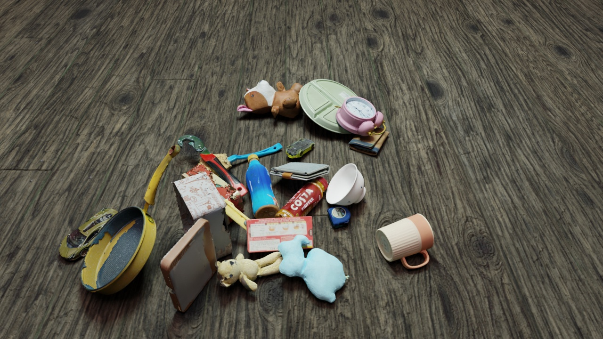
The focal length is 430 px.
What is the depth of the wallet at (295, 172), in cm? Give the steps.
Edge pixels: (271, 168), (328, 173)
Real size across the line of sight ≈ 15.3 cm
Apparent size = sqrt((328 - 271)^2 + (173 - 168)^2) = 57 px
Depth = focal length * real size / apparent size = 430 * 15.3 / 57 = 115.4 cm
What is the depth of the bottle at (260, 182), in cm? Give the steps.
Edge pixels: (252, 153), (267, 218)
Real size across the line of sight ≈ 17.4 cm
Apparent size = sqrt((267 - 252)^2 + (218 - 153)^2) = 67 px
Depth = focal length * real size / apparent size = 430 * 17.4 / 67 = 111.7 cm
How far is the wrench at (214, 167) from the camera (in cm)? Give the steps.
Edge pixels: (180, 136), (247, 190)
Real size across the line of sight ≈ 23.3 cm
Apparent size = sqrt((247 - 180)^2 + (190 - 136)^2) = 86 px
Depth = focal length * real size / apparent size = 430 * 23.3 / 86 = 116.5 cm
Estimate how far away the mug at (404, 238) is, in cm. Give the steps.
Edge pixels: (376, 241), (434, 241)
Real size across the line of sight ≈ 13.2 cm
Apparent size = 434 - 376 = 58 px
Depth = focal length * real size / apparent size = 430 * 13.2 / 58 = 97.9 cm
